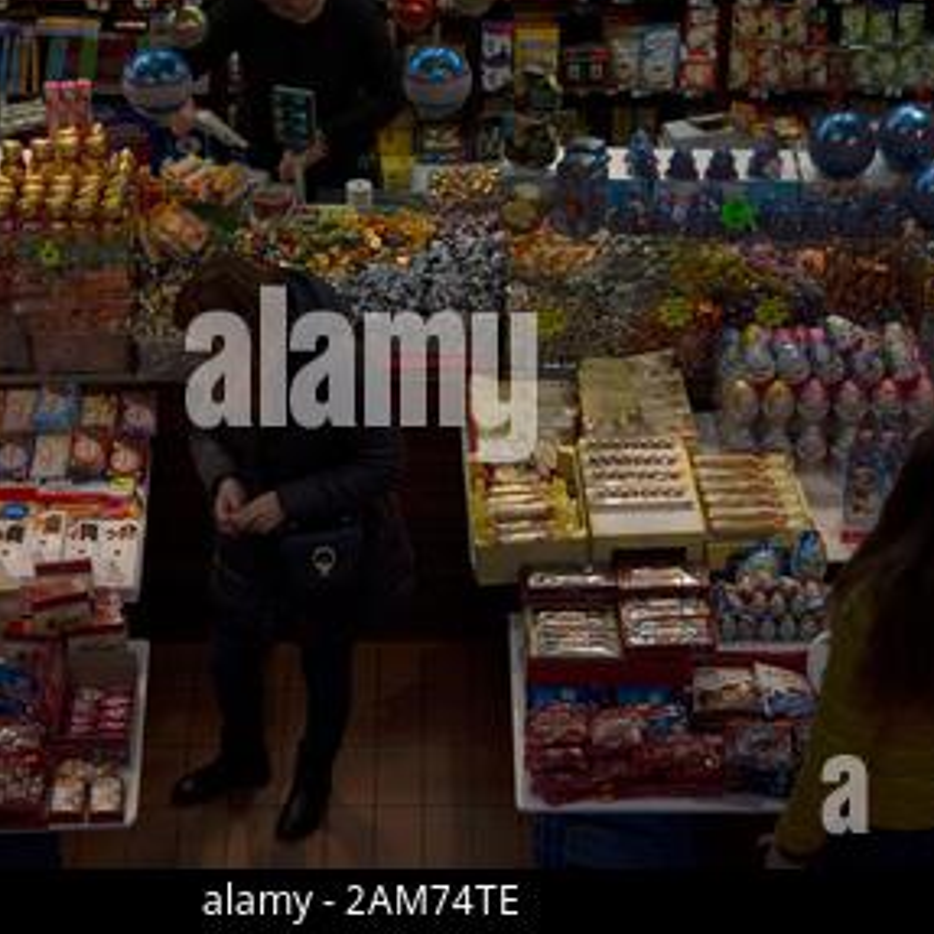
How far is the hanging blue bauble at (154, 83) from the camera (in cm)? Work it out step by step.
Endpoints: (122, 83), (194, 83)
Real size ≈ 20.0 cm
Size in pixels = 194 − 122 = 72 px
Focal length ≈ 2140 px
Depth = focal length × real size / size in pixels = 2140 × 20.0 / 72 = 594.4 cm
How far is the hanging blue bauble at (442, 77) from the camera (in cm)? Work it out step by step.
Endpoints: (438, 44), (438, 119)
Real size ≈ 20.5 cm
Size in pixels = 119 − 44 = 75 px
Depth = focal length × real size / size in pixels = 2140 × 20.5 / 75 = 584.9 cm
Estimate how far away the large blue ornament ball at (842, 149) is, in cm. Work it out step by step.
Endpoints: (842, 109), (842, 180)
Real size ≈ 18.9 cm
Size in pixels = 180 − 109 = 71 px
Depth = focal length × real size / size in pixels = 2140 × 18.9 / 71 = 569.7 cm
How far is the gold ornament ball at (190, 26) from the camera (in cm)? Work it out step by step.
Endpoints: (190, 4), (190, 48)
Real size ≈ 12.8 cm
Size in pixels = 48 − 4 = 44 px
Depth = focal length × real size / size in pixels = 2140 × 12.8 / 44 = 622.5 cm
